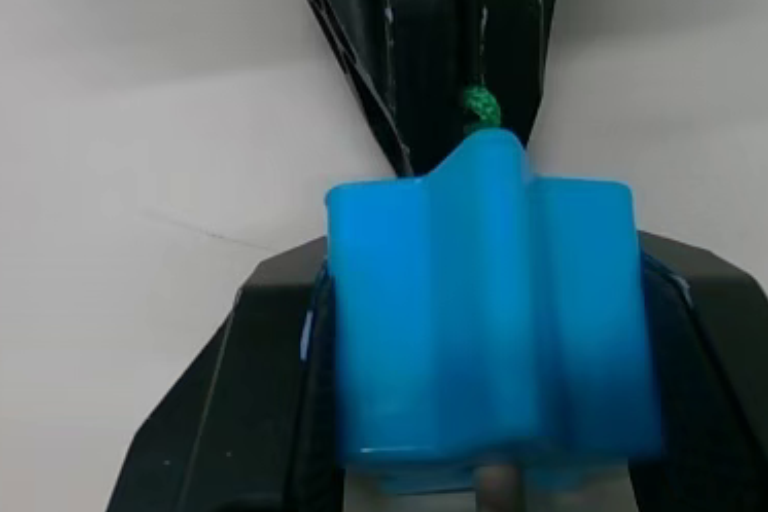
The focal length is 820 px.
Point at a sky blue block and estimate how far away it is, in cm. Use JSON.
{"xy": [486, 278], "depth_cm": 7.1}
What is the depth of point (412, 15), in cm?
8.5
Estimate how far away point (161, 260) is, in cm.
10.1
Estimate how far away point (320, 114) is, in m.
0.109
